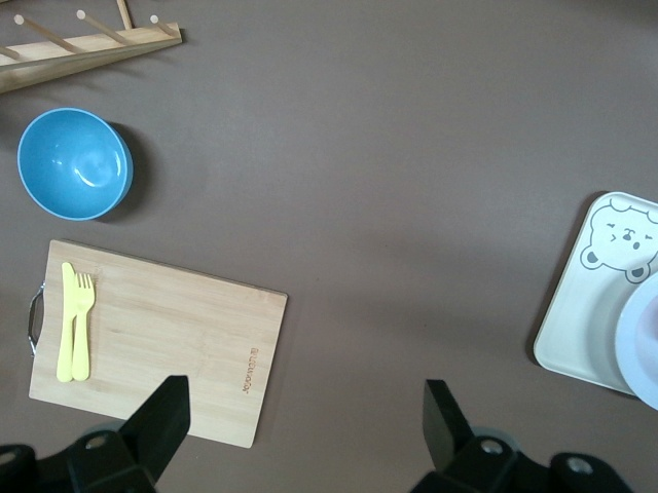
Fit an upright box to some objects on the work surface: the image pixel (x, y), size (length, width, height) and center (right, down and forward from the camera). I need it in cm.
1. blue bowl: [73, 164]; [12.6, 12.5, 5.1]; [-31.5, -10.2, 50.7] cm

